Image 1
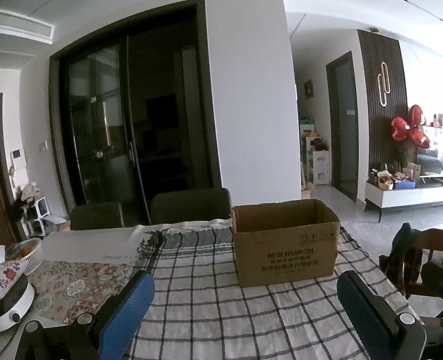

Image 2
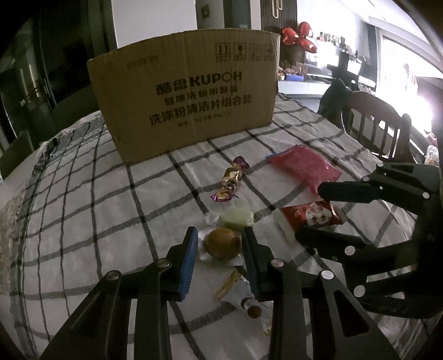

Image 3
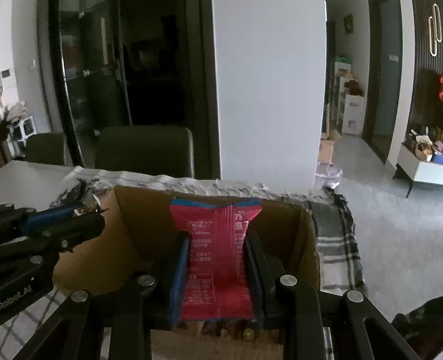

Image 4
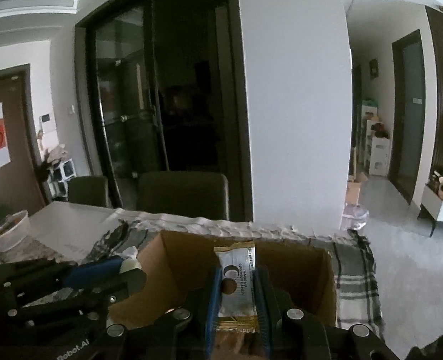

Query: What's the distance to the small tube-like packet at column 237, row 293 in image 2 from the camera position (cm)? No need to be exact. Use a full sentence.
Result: The distance between the lens and the small tube-like packet at column 237, row 293 in image 2 is 10 centimeters.
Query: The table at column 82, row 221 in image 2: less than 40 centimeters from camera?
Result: Yep
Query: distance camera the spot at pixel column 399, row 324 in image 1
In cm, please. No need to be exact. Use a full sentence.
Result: From the look of it, the spot at pixel column 399, row 324 in image 1 is 5 centimeters from the camera.
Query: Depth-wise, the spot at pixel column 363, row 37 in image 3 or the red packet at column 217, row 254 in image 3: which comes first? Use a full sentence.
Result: Of the spot at pixel column 363, row 37 in image 3 and the red packet at column 217, row 254 in image 3, the lower depth value goes to the red packet at column 217, row 254 in image 3.
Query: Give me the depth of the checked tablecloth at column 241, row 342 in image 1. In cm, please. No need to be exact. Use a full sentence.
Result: The checked tablecloth at column 241, row 342 in image 1 is at a depth of 32 centimeters.
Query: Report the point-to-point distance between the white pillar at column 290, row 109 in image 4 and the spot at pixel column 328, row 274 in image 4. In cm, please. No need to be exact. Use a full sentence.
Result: The Euclidean distance from the white pillar at column 290, row 109 in image 4 to the spot at pixel column 328, row 274 in image 4 measures 110 centimeters.
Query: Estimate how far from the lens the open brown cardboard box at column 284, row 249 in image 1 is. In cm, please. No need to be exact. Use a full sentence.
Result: From where the picture was taken, the open brown cardboard box at column 284, row 249 in image 1 is about 43 centimeters away.
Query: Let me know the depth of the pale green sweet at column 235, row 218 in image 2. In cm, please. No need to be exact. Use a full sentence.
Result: The camera is separated from the pale green sweet at column 235, row 218 in image 2 by 14 centimeters.
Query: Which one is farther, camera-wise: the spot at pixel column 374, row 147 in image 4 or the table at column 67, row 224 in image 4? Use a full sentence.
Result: Seen from the camera, of the spot at pixel column 374, row 147 in image 4 and the table at column 67, row 224 in image 4 the further one is the spot at pixel column 374, row 147 in image 4.
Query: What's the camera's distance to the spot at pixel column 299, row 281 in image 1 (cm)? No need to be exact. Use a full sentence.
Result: Seen from the camera, the spot at pixel column 299, row 281 in image 1 lies at a depth of 46 centimeters.
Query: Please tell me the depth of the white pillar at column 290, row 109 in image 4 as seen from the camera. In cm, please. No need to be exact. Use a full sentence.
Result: Seen from the camera, the white pillar at column 290, row 109 in image 4 lies at a depth of 114 centimeters.
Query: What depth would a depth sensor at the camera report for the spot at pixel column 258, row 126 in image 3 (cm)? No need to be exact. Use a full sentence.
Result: The camera's distance to the spot at pixel column 258, row 126 in image 3 comes out to 124 centimeters.
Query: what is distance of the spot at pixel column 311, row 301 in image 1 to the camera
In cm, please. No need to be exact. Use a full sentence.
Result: Seen from the camera, the spot at pixel column 311, row 301 in image 1 lies at a depth of 39 centimeters.
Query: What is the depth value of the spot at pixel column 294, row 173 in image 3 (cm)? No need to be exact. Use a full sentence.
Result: From where the picture was taken, the spot at pixel column 294, row 173 in image 3 is about 135 centimeters away.
